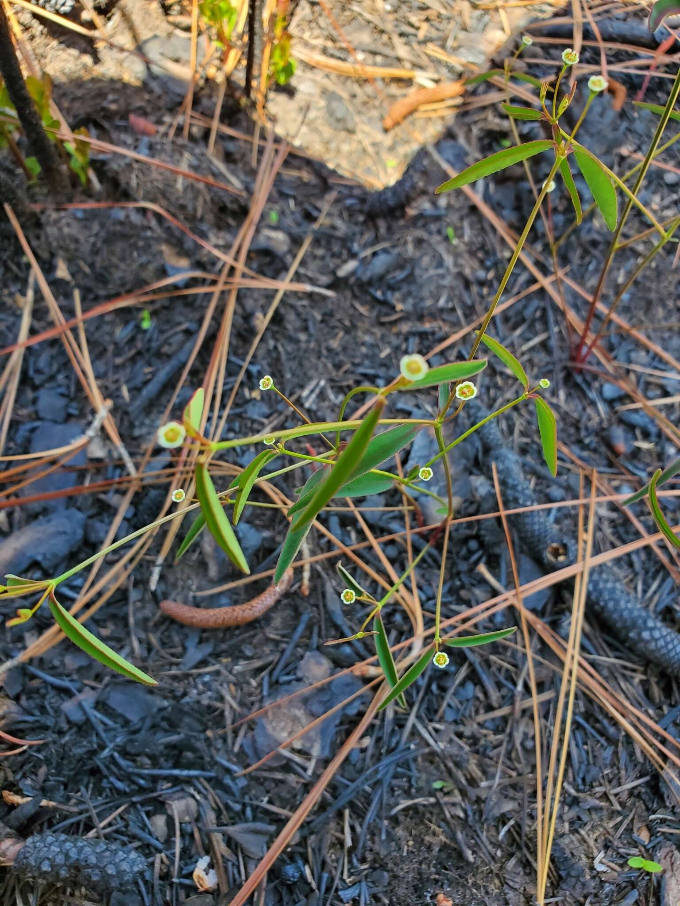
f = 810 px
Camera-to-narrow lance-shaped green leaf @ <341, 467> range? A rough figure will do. 10 inches
